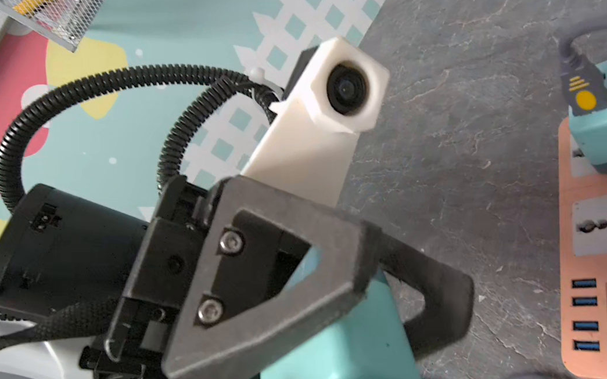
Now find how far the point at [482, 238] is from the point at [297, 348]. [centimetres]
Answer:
about 24.5 cm
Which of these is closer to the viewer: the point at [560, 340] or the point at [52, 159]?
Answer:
the point at [560, 340]
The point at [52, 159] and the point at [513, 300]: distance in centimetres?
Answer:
about 66.0 cm
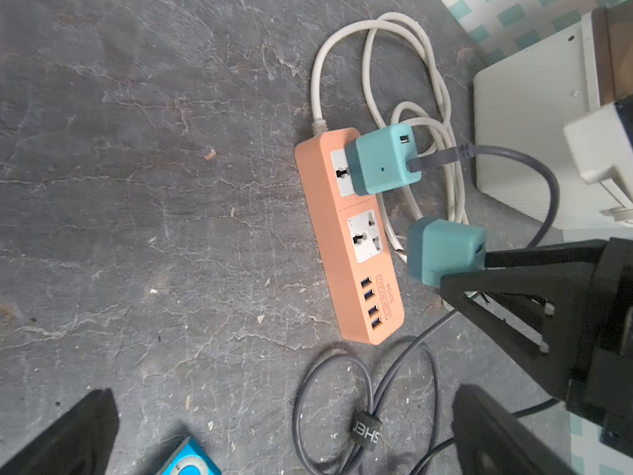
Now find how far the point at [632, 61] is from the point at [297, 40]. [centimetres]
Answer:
about 33.9 cm
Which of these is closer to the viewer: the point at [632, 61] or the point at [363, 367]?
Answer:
the point at [363, 367]
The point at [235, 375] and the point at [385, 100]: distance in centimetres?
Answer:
about 28.7 cm
